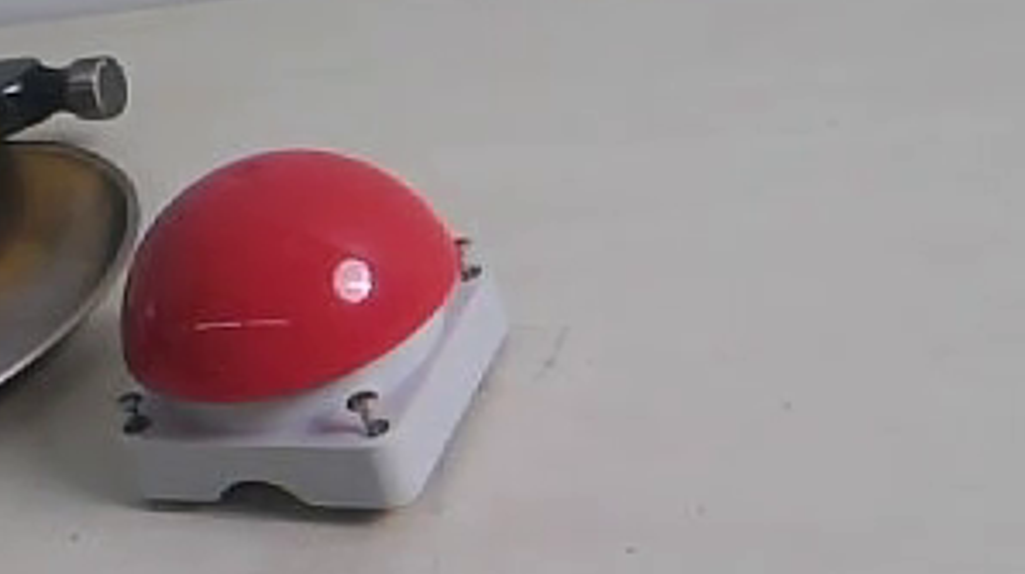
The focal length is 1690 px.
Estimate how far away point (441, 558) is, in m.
0.409
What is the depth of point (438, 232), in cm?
44.8
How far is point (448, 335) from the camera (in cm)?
43.7
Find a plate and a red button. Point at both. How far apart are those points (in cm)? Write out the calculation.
Plate: pixel (5, 259), depth ≈ 60.2 cm
Red button: pixel (290, 269), depth ≈ 41.8 cm
Difference across the image ≈ 10.5 cm
Depth difference = 60.2 - 41.8 = 18.4 cm
Total distance = sqrt(difference across the image^2 + depth difference^2) = sqrt(10.5^2 + 18.4^2) = 21.2 cm
